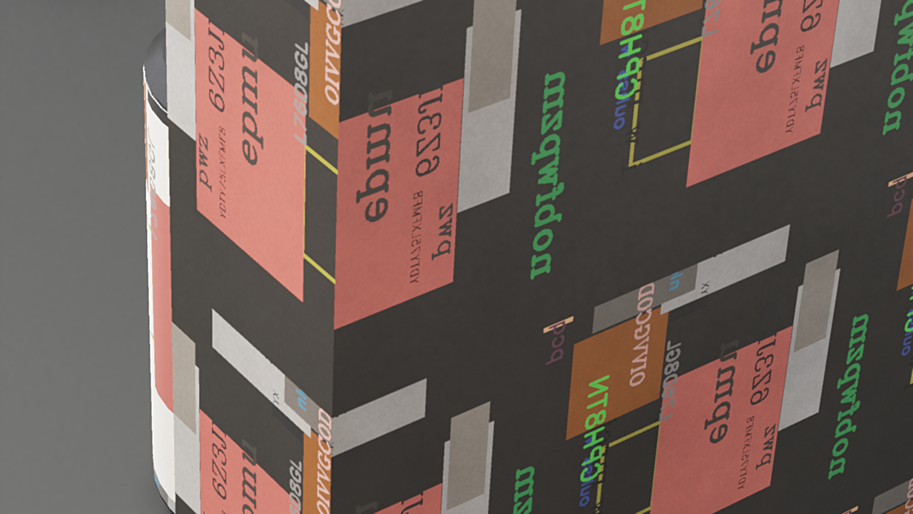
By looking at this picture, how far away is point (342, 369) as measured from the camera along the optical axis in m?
0.482

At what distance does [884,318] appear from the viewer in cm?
58.0

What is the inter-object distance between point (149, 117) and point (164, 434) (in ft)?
0.277

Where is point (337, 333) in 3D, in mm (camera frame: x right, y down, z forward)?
(-21, 13, 477)

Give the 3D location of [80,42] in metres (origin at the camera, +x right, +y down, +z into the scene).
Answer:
(-0.113, -0.065, 0.838)

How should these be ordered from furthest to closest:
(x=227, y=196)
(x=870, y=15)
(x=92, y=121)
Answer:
(x=92, y=121), (x=870, y=15), (x=227, y=196)

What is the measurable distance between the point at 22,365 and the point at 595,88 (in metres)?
0.266

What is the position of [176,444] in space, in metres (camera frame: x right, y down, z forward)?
(-0.055, 0.037, 0.544)

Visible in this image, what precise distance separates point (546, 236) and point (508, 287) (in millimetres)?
11

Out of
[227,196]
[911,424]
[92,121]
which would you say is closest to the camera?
[227,196]

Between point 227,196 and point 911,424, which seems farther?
point 911,424

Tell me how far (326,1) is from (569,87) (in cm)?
5.8

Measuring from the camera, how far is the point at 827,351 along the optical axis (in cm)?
57.3

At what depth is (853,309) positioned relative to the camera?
0.571 meters

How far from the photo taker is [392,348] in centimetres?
48.8

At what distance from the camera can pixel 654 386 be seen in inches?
21.32

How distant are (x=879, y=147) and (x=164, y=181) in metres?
0.157

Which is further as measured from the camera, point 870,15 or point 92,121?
point 92,121

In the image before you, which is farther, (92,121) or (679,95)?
(92,121)

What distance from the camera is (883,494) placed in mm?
615

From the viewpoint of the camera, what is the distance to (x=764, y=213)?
53.6 cm

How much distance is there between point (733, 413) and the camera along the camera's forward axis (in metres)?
0.563

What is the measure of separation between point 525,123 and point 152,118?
0.471 ft
